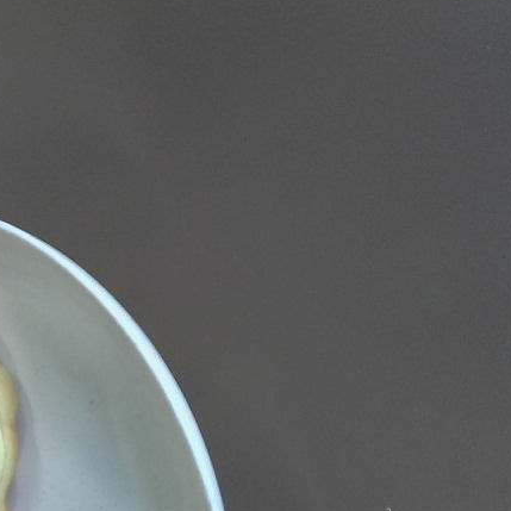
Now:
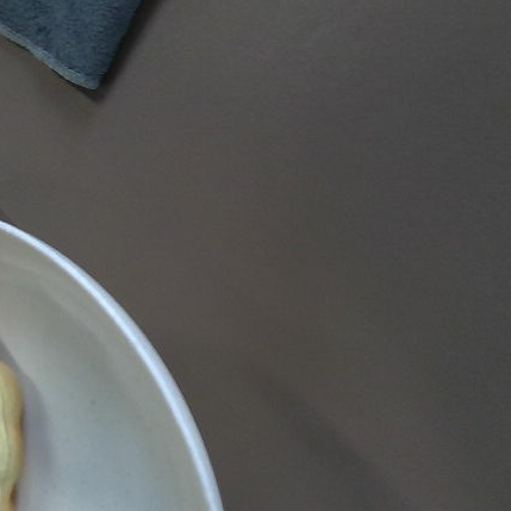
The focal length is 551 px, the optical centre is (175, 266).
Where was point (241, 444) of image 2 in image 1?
[66, 224]
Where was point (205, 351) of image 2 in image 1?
[64, 138]
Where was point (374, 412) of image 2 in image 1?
[173, 222]
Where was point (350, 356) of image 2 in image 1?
[171, 171]
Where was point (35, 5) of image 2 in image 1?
out of view
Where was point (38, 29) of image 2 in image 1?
out of view
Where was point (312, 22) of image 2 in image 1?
out of view
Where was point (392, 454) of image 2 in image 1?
[174, 259]
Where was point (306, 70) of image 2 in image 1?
out of view
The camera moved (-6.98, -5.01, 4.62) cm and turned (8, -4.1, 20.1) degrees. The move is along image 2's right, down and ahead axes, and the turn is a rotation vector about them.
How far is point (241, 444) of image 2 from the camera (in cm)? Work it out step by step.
Match in image 1: (66, 224)
Lens distortion: small
Corrected for the turn = (66, 224) rotated by (-8, 4.1, -20.1) degrees = (111, 332)
Parallax in x = 111 - 241 = -130 px
Pixels from centre = 111 - 175 = -64 px
Depth = (focal length × move right - pixels from centre × move ahead) / parallax = (551 × (-6.98) - (-64) × 4.62) / (-130) = (-3845.98 - (-295.68)) / (-130) = -3550.3 / (-130) = 27.3 cm
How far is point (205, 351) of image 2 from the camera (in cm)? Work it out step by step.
Match in image 1: (64, 138)
Lens distortion: small
Corrected for the turn = (64, 138) rotated by (-8, 4.1, -20.1) degrees = (83, 254)
Parallax in x = 83 - 205 = -122 px
Pixels from centre = 83 - 175 = -92 px
Depth = (focal length × move right - pixels from centre × move ahead) / parallax = (551 × (-6.98) - (-92) × 4.62) / (-122) = (-3845.98 - (-425.04)) / (-122) = -3420.94 / (-122) = 28.0 cm
